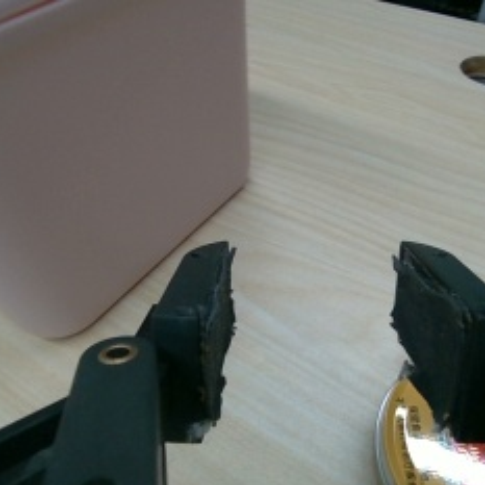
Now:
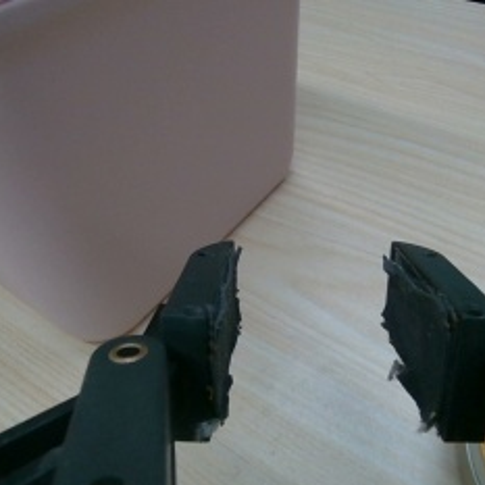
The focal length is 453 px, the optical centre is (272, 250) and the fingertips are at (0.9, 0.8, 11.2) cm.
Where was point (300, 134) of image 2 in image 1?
[257, 143]
